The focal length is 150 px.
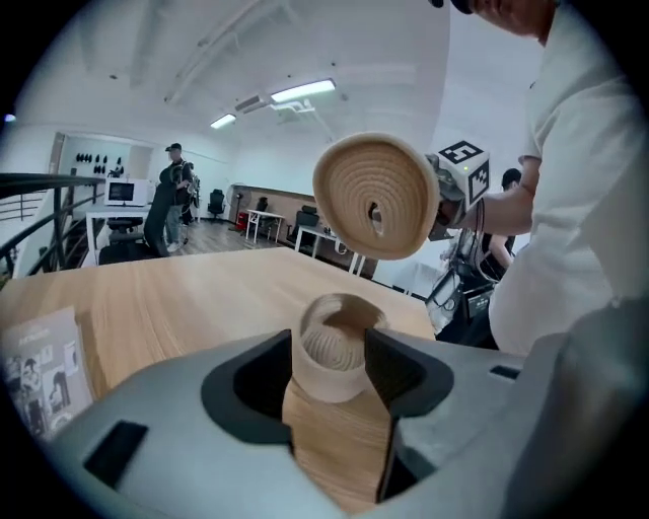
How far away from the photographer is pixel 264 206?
13.008 feet

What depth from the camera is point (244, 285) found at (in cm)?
39.5

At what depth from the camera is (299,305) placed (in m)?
0.39

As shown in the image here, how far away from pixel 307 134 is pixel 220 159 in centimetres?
308.7

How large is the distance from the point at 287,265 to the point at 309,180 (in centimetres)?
330.4

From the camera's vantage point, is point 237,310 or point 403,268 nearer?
point 237,310

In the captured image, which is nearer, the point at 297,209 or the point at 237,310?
the point at 237,310

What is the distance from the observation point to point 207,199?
4.15 metres

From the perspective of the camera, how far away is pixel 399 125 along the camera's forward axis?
7.070ft

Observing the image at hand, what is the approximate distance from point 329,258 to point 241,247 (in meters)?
1.90

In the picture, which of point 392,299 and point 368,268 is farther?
point 368,268

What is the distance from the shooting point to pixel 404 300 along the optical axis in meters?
0.59

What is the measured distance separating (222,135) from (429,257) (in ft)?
21.61

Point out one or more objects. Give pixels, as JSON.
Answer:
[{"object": "small woven box", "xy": [330, 356]}, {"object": "lid", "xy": [375, 195]}]

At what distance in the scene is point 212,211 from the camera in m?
4.32

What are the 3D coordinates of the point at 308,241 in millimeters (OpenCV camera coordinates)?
(-396, -335, 3323)

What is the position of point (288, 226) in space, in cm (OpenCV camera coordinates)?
(-94.3, -75.1, 366.5)

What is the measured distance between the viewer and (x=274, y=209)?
401.3cm
